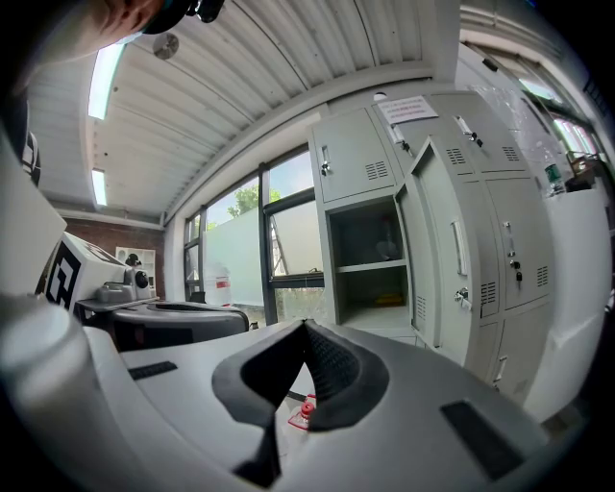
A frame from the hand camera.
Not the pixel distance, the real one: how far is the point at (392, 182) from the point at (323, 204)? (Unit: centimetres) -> Roughly 25.1 cm.
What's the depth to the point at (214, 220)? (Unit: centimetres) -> Roughly 229.7 cm.
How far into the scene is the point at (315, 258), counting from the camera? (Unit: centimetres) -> Roughly 143.7 cm.
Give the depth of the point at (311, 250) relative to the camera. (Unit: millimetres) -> Roughly 1456 mm.
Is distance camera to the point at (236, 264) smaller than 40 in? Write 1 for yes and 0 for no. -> 0
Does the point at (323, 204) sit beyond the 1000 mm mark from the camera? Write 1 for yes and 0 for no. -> 0
